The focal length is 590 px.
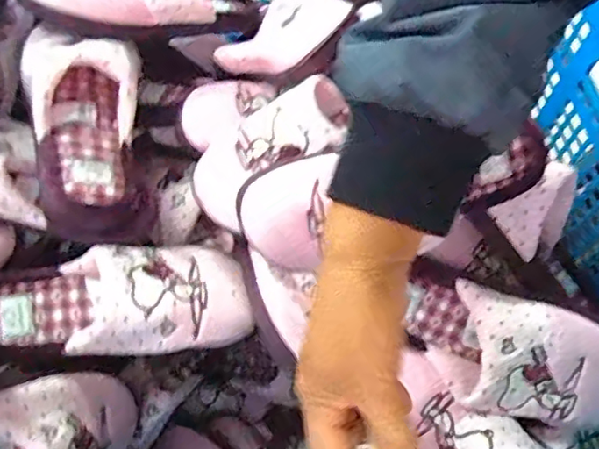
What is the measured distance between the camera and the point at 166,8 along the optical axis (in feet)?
1.832

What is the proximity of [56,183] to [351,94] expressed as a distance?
11.04 inches

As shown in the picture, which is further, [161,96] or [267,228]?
[161,96]

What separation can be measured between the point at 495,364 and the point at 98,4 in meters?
0.457

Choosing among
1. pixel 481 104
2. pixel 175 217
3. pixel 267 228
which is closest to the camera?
pixel 481 104

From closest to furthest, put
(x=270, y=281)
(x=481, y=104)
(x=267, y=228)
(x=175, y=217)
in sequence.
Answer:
(x=481, y=104) → (x=267, y=228) → (x=270, y=281) → (x=175, y=217)

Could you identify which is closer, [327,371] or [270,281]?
[327,371]

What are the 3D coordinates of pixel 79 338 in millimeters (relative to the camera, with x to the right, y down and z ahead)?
(-171, 89, 459)

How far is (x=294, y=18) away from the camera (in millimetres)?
559

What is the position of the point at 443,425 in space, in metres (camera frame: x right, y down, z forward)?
(0.118, 0.166, 0.479)

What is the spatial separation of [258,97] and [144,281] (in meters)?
0.205

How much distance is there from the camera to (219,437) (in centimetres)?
68.0

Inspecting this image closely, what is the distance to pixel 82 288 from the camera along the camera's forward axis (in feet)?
1.658

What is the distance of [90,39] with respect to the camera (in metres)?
0.531

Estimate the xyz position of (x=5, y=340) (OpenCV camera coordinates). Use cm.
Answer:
(-23.4, 9.3, 47.1)

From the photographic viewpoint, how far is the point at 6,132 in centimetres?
52.2

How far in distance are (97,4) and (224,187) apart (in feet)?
0.654

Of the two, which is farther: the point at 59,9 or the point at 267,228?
the point at 59,9

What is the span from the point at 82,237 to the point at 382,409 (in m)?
0.304

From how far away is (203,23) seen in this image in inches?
23.83

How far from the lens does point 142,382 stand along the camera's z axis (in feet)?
1.841

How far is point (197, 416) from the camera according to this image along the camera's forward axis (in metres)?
0.690

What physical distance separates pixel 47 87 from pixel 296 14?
23.6 centimetres
